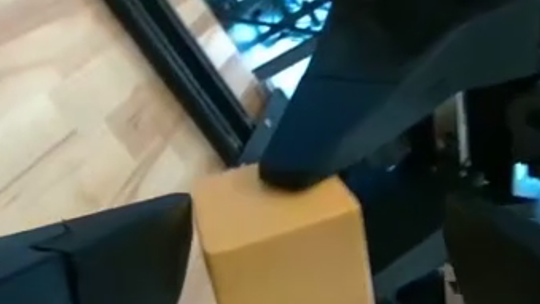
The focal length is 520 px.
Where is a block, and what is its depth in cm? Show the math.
Location: (282, 239)
Edges: (212, 281), (364, 238)
Size in pixels = sqrt((364 - 212)**2 + (281 - 238)**2) = 158 px
Physical size ~ 2.9 cm
Depth = focal length * physical size / size in pixels = 520 * 2.9 / 158 = 9.5 cm
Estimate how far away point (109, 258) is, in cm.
7.4
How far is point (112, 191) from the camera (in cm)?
39.5
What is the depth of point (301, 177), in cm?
10.1
